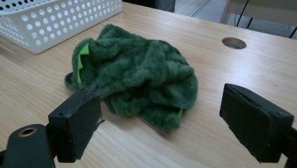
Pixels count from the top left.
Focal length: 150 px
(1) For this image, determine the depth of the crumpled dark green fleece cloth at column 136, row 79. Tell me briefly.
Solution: Somewhere near 0.182 m.
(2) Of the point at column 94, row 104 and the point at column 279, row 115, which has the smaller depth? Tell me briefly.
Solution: The point at column 279, row 115, by the look of it.
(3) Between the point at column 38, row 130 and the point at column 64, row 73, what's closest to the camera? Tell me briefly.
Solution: The point at column 38, row 130 is nearer the lens.
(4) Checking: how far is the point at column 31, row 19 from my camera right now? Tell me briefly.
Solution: The point at column 31, row 19 sits about 0.261 m away.
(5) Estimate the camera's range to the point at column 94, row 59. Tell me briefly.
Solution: Depth: 0.193 m.
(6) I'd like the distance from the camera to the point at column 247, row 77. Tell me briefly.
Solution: Estimated at 0.251 m.
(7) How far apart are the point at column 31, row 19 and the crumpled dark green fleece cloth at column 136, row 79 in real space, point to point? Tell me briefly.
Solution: Best guess: 0.229 m.
